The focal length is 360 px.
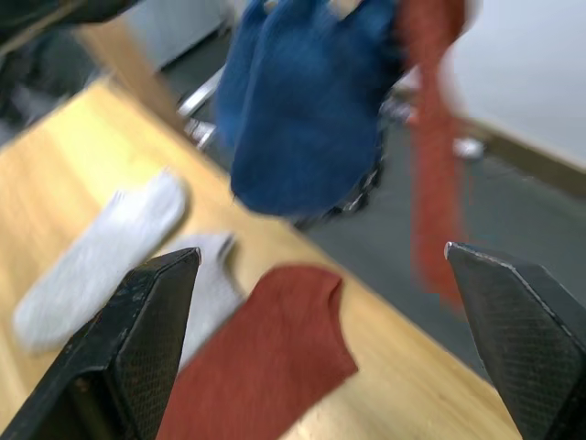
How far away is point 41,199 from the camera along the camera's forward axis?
39.3 cm

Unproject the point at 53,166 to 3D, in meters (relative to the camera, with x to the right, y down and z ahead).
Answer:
(-0.281, -0.060, 0.421)

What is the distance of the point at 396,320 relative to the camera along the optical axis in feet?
0.815

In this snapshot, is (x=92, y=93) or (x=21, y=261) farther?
(x=92, y=93)

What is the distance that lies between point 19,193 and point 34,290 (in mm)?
156

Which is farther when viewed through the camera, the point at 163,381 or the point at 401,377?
the point at 401,377

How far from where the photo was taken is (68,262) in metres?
0.324

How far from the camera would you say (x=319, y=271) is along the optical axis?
0.272m

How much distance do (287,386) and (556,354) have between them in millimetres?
197

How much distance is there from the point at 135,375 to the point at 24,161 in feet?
1.607

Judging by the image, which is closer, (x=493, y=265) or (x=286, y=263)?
(x=493, y=265)

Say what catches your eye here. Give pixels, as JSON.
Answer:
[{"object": "socks", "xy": [307, 110]}]

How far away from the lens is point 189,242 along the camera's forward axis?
310mm

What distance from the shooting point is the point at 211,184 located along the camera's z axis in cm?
35.0

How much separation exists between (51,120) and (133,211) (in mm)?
252

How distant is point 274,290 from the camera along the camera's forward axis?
0.890 ft

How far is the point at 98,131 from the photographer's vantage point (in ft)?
1.439

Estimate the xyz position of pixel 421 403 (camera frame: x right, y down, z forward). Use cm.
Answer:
(7.8, 11.2, 21.7)
